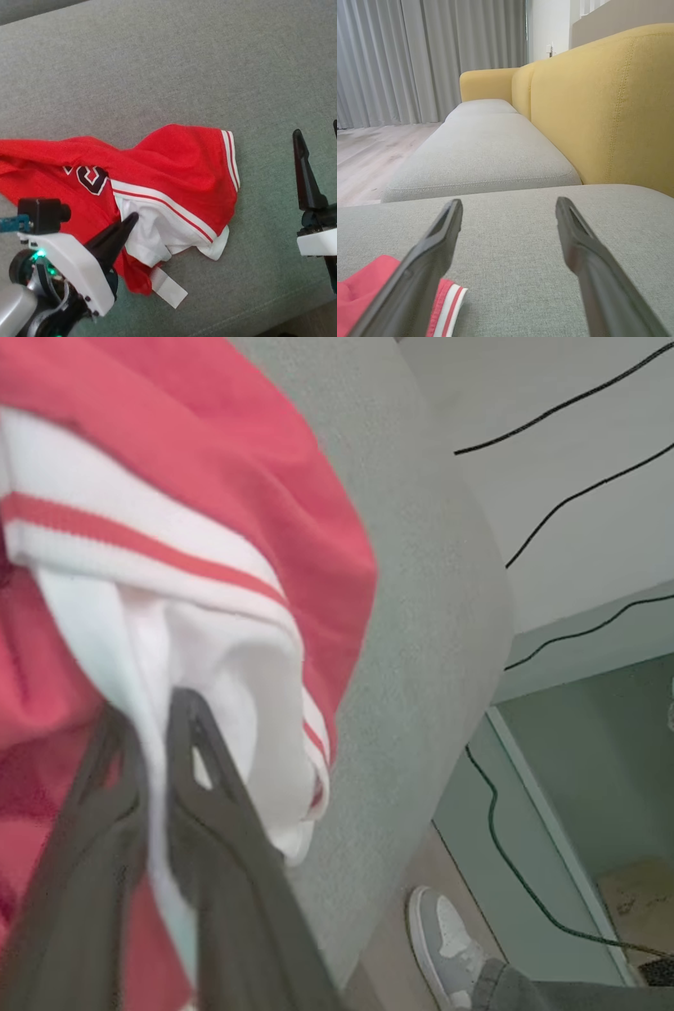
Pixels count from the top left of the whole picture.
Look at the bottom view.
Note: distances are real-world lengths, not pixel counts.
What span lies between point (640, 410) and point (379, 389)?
1.717ft

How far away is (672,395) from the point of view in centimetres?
87.8

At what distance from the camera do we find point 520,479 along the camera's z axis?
3.174ft

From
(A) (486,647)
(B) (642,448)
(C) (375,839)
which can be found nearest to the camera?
(C) (375,839)

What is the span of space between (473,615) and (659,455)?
559 mm

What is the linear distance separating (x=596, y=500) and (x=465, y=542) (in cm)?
49.4

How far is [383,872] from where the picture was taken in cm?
29.6

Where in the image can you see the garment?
(153, 657)

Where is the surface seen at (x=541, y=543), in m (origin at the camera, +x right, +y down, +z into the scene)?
(0.274, -0.183, 0.984)

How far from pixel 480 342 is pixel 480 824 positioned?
689mm

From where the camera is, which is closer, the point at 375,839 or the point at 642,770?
the point at 375,839

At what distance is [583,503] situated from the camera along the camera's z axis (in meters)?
0.953

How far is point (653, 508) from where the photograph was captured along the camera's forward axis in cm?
92.6

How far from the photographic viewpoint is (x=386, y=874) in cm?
29.8

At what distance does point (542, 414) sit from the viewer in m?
0.928

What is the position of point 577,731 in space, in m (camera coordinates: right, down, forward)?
(0.340, 0.084, 1.058)

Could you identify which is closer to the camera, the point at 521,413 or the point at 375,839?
the point at 375,839

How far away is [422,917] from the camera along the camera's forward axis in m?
0.906
